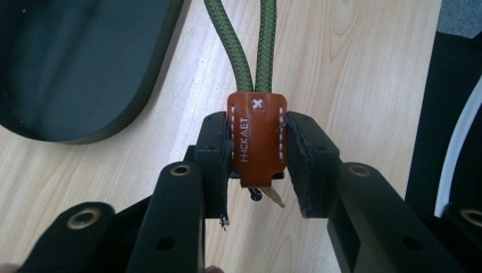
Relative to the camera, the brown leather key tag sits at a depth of 4 in.
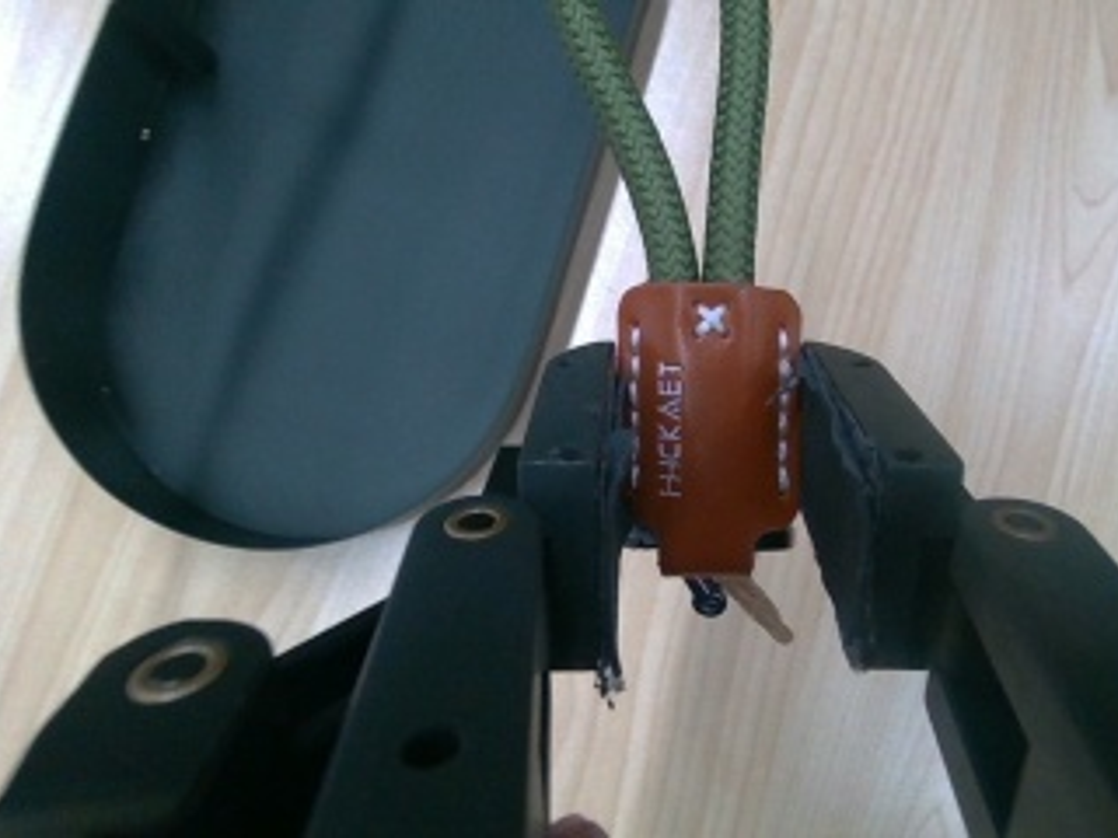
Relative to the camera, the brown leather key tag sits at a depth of 4 in.
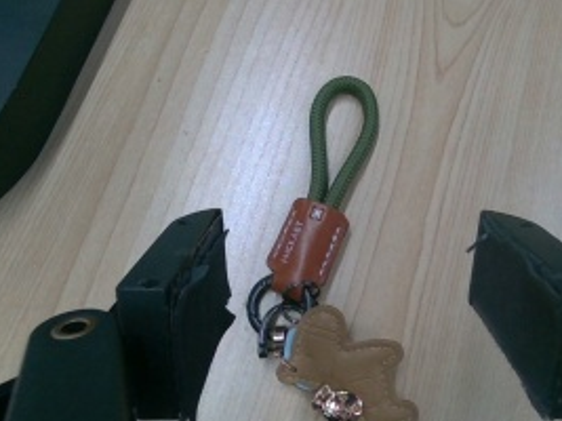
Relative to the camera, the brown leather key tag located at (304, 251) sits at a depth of 7 in.
